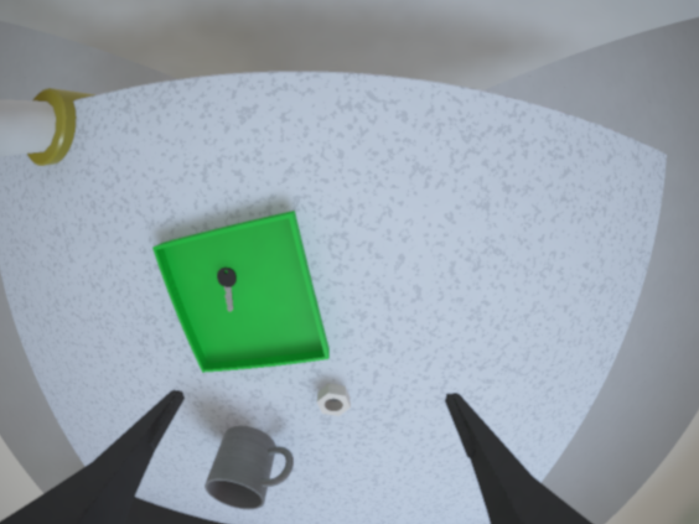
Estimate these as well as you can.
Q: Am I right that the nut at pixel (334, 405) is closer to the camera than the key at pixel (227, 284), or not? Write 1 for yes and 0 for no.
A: 0
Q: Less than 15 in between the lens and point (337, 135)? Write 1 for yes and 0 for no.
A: 1
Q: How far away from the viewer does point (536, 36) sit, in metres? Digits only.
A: 0.393
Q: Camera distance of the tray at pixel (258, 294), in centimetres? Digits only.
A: 29.3
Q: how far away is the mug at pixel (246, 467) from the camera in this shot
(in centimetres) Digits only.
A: 29.7
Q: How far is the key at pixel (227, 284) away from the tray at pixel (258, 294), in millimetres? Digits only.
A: 31
